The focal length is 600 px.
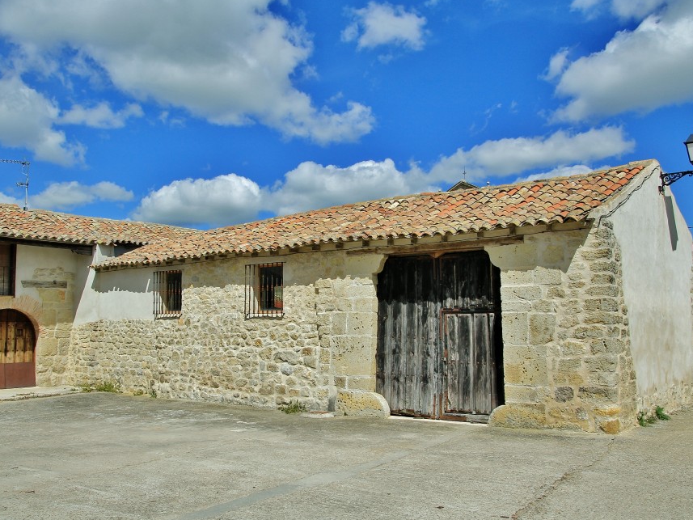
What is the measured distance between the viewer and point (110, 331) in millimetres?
13811

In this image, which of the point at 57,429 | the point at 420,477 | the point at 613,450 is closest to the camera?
the point at 420,477

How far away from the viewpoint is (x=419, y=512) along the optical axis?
450cm

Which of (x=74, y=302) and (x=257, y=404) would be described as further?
(x=74, y=302)

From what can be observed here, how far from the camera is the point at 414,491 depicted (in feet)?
16.6

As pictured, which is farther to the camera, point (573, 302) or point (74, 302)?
point (74, 302)

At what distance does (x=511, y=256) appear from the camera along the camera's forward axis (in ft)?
26.8

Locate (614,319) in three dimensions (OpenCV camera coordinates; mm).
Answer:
(3340, 745, 7478)

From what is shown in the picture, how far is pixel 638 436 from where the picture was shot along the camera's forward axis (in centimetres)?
743

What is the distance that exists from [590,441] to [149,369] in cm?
909

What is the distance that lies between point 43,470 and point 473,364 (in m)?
5.58

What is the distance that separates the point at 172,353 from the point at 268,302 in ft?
9.16

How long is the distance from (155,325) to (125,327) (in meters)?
1.19

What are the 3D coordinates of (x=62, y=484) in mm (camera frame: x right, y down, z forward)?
(-2642, 2085, 5508)

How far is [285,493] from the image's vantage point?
5.05 m

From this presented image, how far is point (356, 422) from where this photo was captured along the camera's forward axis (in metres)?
8.84

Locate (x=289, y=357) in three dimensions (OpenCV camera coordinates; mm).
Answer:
(-982, 1672, 10169)

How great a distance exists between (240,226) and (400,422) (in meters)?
6.42

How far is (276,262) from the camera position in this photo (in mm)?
10675

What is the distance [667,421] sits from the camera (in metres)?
8.70

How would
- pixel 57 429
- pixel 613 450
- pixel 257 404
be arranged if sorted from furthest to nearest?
pixel 257 404, pixel 57 429, pixel 613 450

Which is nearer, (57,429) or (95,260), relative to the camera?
(57,429)

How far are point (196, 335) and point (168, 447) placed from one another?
4.60 metres
